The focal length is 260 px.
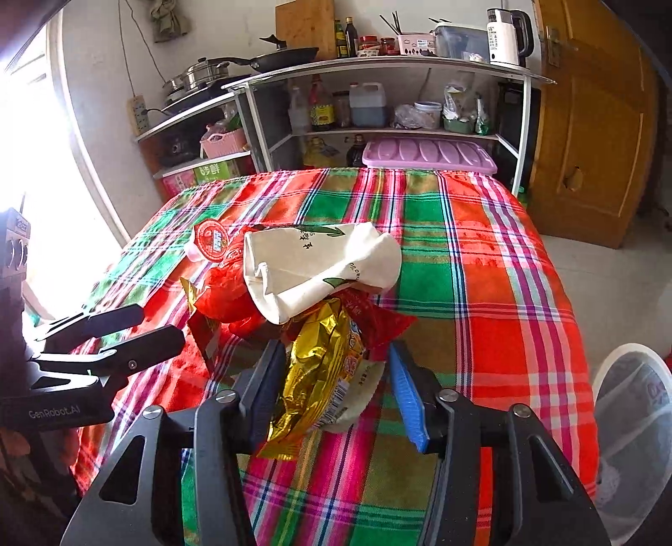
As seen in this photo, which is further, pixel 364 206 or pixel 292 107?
pixel 292 107

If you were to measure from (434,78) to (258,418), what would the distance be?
1361 mm

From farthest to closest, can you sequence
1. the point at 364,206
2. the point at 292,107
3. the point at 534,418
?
the point at 292,107
the point at 364,206
the point at 534,418

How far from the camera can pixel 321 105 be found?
0.958m

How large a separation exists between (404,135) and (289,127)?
1.787ft

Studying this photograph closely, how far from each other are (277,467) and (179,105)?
1.273m

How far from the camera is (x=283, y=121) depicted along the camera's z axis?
3.336ft

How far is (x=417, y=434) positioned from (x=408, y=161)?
95.3 centimetres

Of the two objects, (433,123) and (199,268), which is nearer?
(199,268)

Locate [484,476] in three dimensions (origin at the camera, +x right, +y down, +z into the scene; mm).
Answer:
(80, 102, 91)

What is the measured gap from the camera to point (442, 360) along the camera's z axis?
0.476 feet

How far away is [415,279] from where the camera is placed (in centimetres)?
19.6

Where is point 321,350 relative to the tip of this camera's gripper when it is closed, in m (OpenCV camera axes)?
(-0.006, -0.009, -0.028)

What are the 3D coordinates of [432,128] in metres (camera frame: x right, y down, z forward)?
(0.430, -0.671, 0.924)

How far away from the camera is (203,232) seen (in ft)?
0.747

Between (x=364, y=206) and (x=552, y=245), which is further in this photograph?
(x=552, y=245)

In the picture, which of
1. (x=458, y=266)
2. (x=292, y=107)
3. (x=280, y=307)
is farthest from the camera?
(x=292, y=107)

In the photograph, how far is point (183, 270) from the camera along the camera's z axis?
25.2 cm

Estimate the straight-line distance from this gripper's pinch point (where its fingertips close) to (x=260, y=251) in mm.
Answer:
76

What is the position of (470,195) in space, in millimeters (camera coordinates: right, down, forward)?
(163, -105, 267)

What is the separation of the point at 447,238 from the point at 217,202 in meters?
0.325

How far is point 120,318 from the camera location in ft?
0.513

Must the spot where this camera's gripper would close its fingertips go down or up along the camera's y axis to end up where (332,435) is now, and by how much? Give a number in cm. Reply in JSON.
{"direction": "down", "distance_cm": 4.9}

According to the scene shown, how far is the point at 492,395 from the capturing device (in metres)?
0.121

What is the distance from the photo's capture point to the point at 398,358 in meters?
0.099

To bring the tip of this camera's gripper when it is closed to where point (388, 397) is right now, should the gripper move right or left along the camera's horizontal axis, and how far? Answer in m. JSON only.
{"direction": "right", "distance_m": 0.030}

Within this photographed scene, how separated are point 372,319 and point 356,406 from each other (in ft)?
0.179
